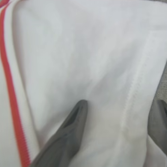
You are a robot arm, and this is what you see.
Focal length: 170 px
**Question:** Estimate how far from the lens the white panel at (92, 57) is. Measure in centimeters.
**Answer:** 11.2 cm

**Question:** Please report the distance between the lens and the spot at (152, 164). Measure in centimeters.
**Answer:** 9.2 cm

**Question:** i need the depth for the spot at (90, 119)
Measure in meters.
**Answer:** 0.106 m

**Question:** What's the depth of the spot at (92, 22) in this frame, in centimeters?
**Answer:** 11.6 cm

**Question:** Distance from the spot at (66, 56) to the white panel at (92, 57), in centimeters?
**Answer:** 1.7 cm

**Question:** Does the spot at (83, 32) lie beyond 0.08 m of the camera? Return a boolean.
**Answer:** True

